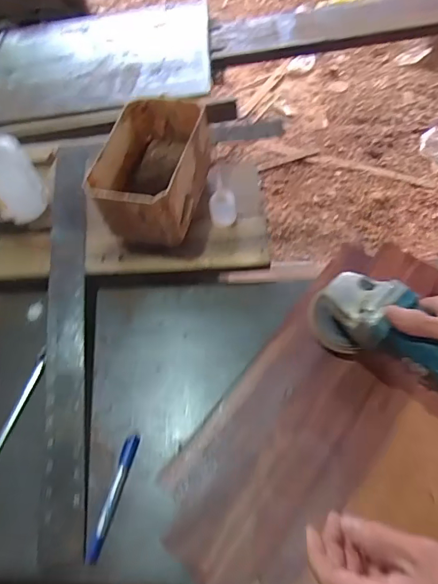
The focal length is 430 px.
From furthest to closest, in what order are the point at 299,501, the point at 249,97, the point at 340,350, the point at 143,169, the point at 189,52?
the point at 249,97
the point at 189,52
the point at 143,169
the point at 340,350
the point at 299,501

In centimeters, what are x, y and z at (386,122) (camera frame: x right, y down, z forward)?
(82.7, -84.2, 206.0)

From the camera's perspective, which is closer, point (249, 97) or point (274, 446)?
point (274, 446)

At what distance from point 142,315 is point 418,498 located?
1.291 feet

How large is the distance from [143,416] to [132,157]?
391 mm

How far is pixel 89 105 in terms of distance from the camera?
1.20 m

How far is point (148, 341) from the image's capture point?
0.61 meters

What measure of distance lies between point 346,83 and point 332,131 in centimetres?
36.8

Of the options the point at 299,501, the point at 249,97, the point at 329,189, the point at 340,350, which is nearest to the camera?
the point at 299,501

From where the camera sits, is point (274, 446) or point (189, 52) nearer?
point (274, 446)

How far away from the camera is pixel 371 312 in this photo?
45.8cm

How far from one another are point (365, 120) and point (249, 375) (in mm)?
1912

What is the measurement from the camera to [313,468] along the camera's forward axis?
510mm

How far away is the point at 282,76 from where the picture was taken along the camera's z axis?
7.408 feet

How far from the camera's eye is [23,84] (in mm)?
1165

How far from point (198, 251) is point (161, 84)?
2.445 feet

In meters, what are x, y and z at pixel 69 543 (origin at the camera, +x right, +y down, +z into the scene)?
(-0.164, 0.270, 0.498)

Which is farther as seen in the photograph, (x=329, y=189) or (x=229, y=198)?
(x=329, y=189)

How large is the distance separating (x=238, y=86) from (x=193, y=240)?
6.441 feet

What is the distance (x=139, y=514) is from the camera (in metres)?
0.52

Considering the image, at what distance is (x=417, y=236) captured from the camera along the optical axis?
1.72m

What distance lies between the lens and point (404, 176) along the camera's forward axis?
1883 mm

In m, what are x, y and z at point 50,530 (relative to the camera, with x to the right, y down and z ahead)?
(-0.187, 0.260, 0.503)
